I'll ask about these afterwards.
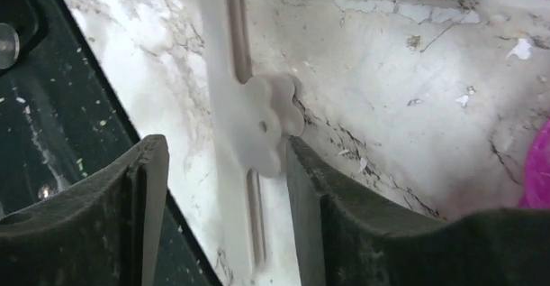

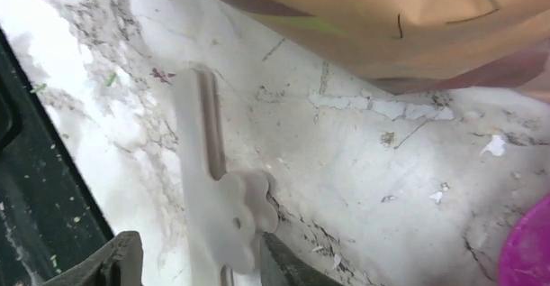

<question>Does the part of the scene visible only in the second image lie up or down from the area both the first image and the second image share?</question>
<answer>up</answer>
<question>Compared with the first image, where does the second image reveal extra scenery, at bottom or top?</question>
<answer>top</answer>
